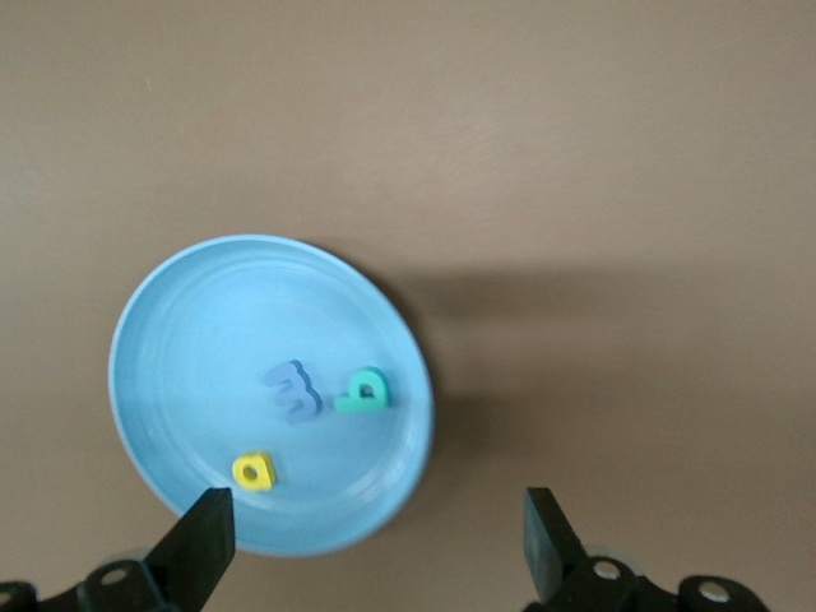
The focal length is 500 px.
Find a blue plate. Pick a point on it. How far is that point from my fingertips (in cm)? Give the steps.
Where the fingertips would meet: at (380, 498), depth ≈ 16.4 cm
Blue plate: at (191, 332), depth ≈ 30.1 cm
Forward = object depth - fingertip depth = 30.1 - 16.4 = 13.7 cm
Right of the fingertips ≈ -12.4 cm
Down from the fingertips ≈ -5.0 cm
Distance = √(forward² + right² + down²) = √(13.7² + (-12.4)² + (-5.0)²) = 19.1 cm
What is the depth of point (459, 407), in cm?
29.5
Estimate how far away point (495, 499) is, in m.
0.30
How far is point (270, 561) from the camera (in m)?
0.33
